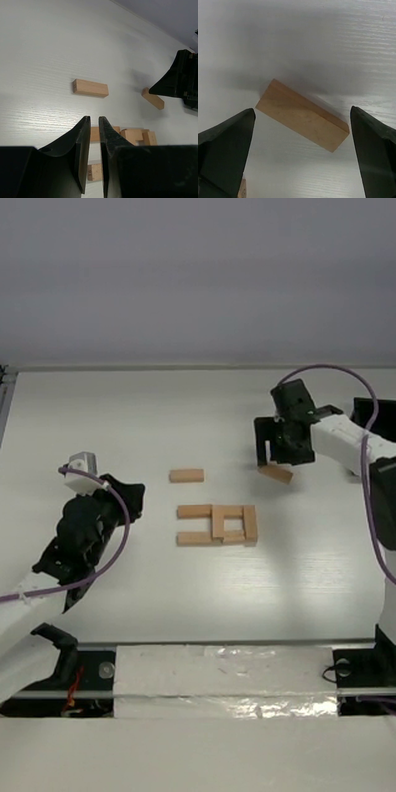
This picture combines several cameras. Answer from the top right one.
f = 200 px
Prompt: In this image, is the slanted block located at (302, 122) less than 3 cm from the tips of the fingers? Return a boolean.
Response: true

